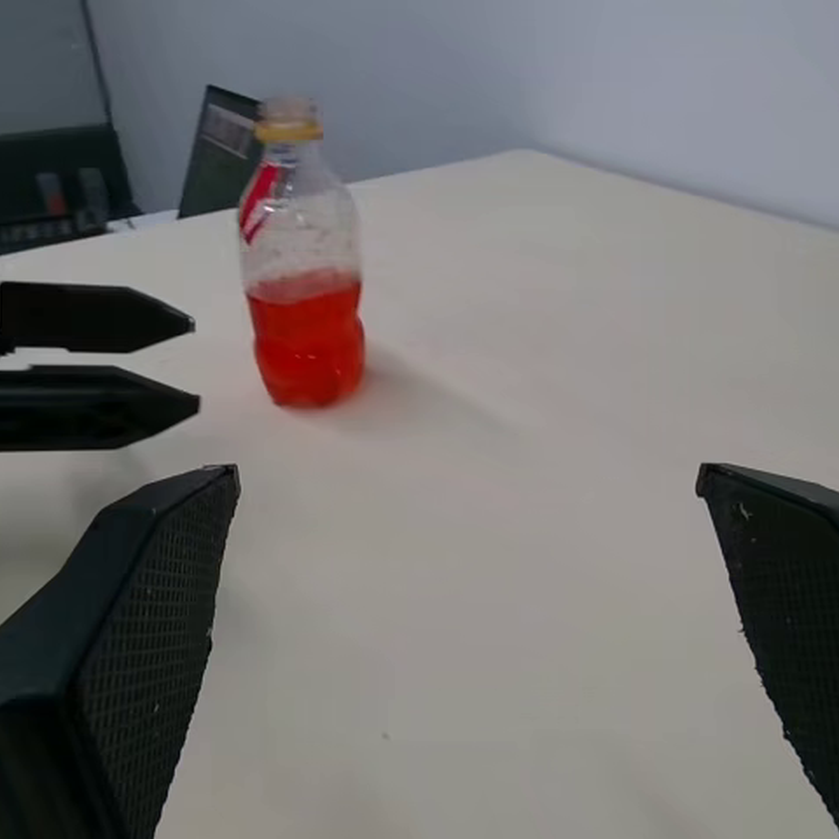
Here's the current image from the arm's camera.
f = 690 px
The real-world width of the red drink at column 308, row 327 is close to 6 cm.
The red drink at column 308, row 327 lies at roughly 35 cm from the camera.
